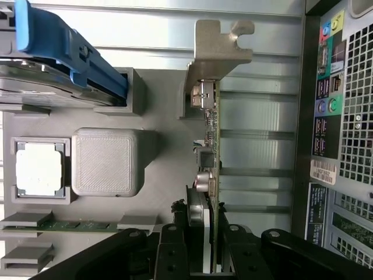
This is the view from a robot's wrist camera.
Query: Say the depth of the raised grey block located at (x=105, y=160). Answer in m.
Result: 0.093m
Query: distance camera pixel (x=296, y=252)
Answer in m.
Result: 0.089m
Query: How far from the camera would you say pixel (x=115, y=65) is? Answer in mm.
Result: 233mm
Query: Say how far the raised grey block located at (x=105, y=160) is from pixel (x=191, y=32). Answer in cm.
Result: 18.6cm
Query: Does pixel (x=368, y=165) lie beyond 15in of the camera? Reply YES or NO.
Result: NO
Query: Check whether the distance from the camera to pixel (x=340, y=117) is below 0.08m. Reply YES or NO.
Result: NO
